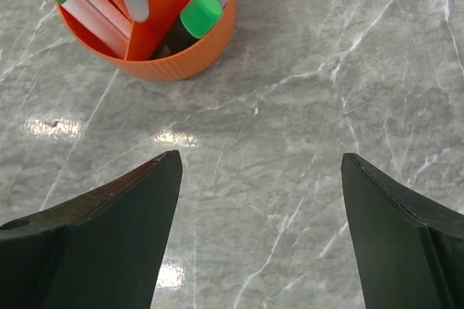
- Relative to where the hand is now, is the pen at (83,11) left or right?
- left
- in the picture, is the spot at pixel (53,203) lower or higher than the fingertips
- lower
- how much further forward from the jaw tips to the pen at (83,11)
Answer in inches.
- ~6.9 inches
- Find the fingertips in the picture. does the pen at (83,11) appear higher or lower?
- higher
